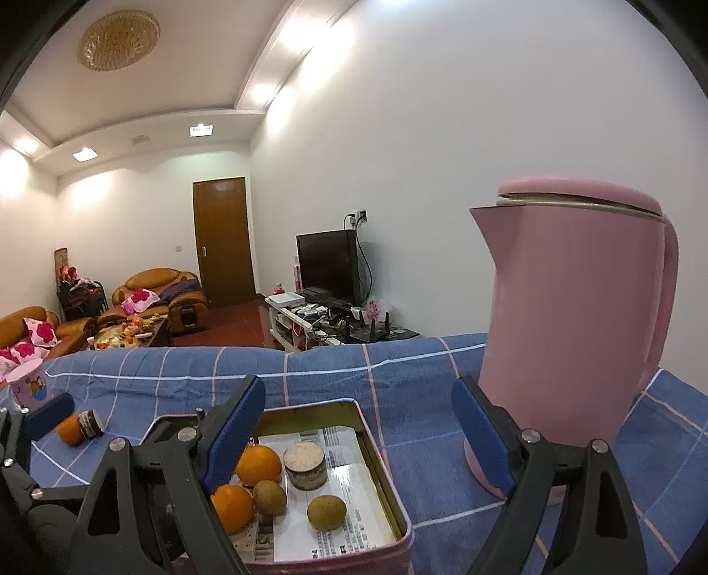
By my estimate, the spot at pixel x=282, y=245 is 2.98 meters from the camera.
Checking the spot at pixel x=395, y=308 against the spot at pixel x=174, y=218, the farther from the camera turns out to be the spot at pixel x=174, y=218.
Comparing the spot at pixel x=371, y=283 and the spot at pixel x=291, y=125, the smaller distance from the camera belongs to the spot at pixel x=371, y=283.
The spot at pixel x=421, y=237 is at a depth of 1.25 meters.
